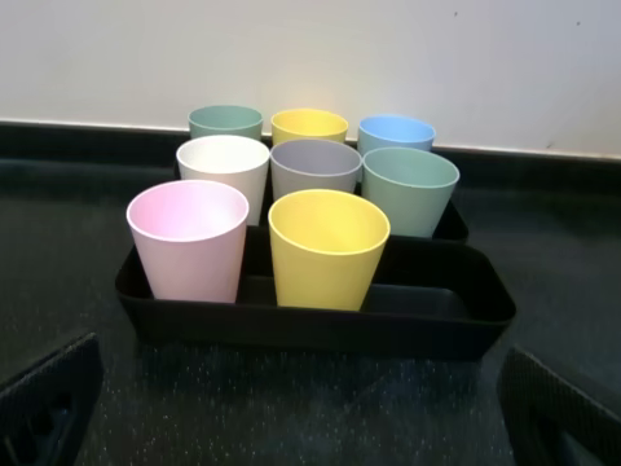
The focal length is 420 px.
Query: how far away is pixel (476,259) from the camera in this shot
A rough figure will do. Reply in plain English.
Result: The distance from the camera to pixel (476,259) is 33 cm.
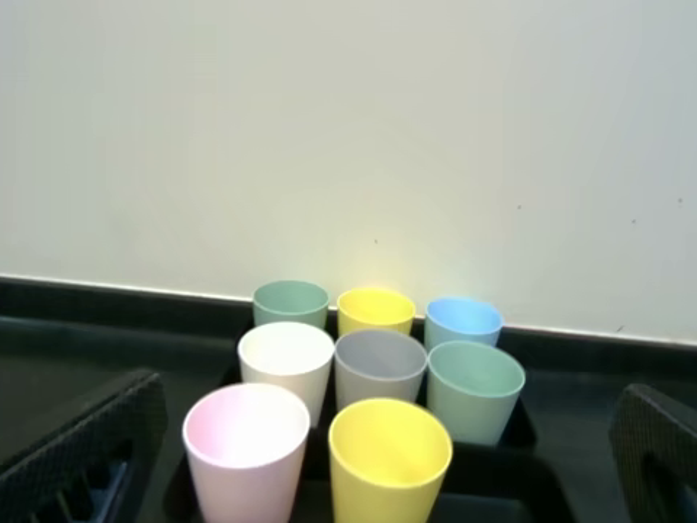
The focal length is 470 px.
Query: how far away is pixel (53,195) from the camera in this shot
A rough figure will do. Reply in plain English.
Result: The distance from the camera to pixel (53,195) is 51 cm.
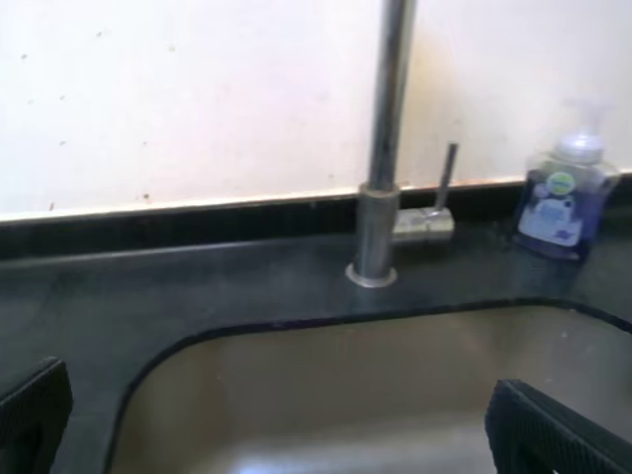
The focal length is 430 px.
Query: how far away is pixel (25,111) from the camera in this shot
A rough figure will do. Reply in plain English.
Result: The distance from the camera to pixel (25,111) is 39 cm.
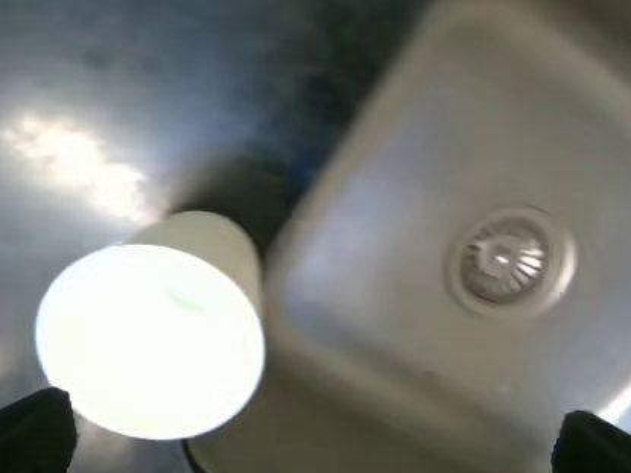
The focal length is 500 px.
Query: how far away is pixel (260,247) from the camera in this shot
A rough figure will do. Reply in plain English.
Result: The distance from the camera to pixel (260,247) is 25 cm.
